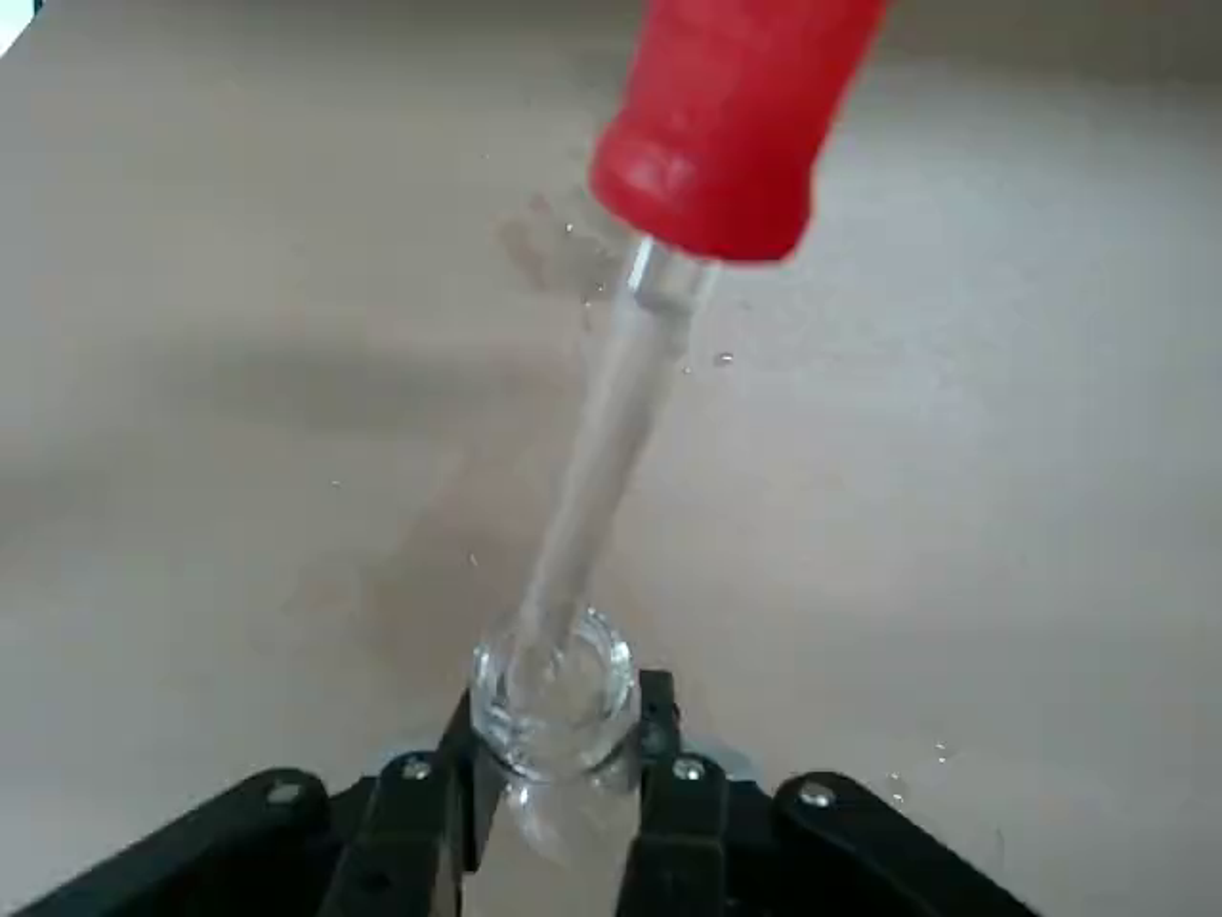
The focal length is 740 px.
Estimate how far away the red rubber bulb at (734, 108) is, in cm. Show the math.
True span ≈ 1.9 cm
Edge pixels: (632, 71), (822, 140)
Apparent span = sqrt((822 - 632)^2 + (140 - 71)^2) = 202 px
Depth = focal length * true span / apparent span = 740 * 1.9 / 202 = 7.0 cm
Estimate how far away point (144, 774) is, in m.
0.26
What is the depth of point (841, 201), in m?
0.38
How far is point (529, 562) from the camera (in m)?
0.29
